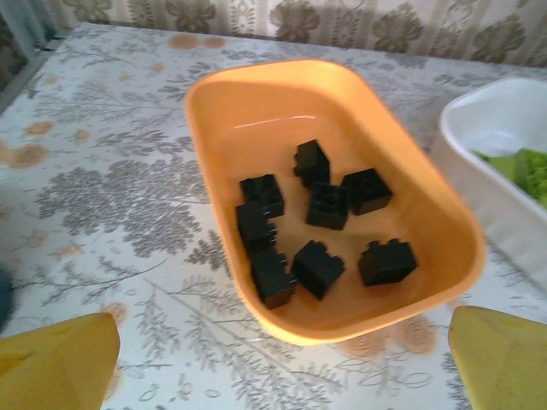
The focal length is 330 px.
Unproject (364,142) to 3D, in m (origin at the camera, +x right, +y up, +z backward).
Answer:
(0.083, 0.060, -0.313)

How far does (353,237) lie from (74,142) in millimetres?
280

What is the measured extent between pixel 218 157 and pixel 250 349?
17.3 centimetres

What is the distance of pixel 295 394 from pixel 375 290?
93 mm

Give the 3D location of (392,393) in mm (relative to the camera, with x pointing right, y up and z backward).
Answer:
(75, -122, -214)

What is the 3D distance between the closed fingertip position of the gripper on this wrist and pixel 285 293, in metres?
0.132

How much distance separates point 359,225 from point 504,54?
15.40 inches

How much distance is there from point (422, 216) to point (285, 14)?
341 millimetres

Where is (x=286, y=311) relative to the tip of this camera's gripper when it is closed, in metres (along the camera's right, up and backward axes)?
(0.006, -0.041, -0.144)

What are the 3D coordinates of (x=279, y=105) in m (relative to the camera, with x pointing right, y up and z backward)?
(0.004, 0.102, -0.339)

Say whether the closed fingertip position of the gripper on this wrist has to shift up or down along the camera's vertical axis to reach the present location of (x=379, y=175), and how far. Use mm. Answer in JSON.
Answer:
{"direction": "up", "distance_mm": 60}

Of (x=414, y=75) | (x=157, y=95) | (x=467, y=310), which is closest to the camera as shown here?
(x=467, y=310)

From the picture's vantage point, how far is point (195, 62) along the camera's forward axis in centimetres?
41.5

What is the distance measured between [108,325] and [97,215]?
21.3cm

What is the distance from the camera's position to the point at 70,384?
2.97 inches

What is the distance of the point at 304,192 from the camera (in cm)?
29.9

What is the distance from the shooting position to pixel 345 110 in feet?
1.080

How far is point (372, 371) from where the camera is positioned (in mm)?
221

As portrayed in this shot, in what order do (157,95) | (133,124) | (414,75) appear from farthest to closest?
(414,75) > (157,95) > (133,124)

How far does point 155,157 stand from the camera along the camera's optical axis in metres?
0.318

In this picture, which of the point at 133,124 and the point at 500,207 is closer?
the point at 500,207

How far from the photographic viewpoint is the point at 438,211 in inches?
9.54

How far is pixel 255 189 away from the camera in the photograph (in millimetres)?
275

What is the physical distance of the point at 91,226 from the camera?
0.270 meters

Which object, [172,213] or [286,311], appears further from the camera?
[172,213]

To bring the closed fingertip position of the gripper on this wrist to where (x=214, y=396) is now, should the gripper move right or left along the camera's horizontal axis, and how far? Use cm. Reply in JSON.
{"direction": "left", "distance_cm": 4.0}

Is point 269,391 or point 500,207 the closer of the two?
point 269,391
